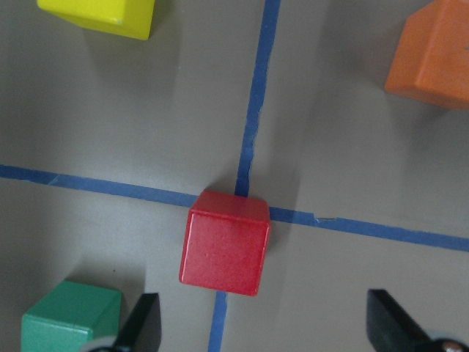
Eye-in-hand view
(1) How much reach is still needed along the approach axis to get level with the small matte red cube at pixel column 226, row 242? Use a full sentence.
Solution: Projected onto the approach axis, the distance from the fingertips to the small matte red cube at pixel column 226, row 242 comes to 44 millimeters.
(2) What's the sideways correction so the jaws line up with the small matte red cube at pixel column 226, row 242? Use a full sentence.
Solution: The left-right offset of the small matte red cube at pixel column 226, row 242 with respect to the end effector is 18 millimeters to the left.
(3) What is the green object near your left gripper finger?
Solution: It is a green block.
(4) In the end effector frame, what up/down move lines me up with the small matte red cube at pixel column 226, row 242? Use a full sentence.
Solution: Measured in the wrist cam image, the small matte red cube at pixel column 226, row 242's vertical distance from the end effector's aim line is 14 millimeters up.
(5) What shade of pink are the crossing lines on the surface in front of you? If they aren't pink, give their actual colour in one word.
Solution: Blue
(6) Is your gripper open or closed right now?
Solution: It is open.
